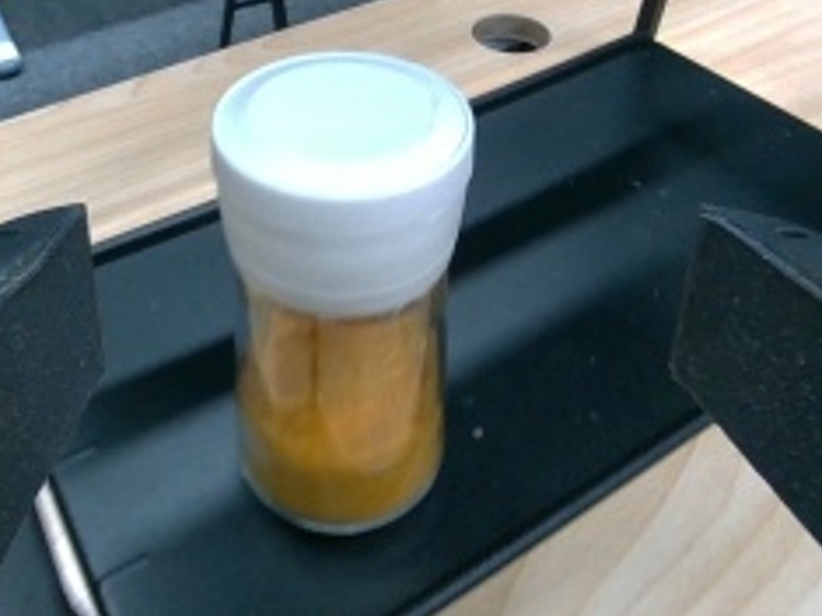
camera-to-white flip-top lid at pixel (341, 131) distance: 157 mm
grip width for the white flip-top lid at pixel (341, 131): 51 mm
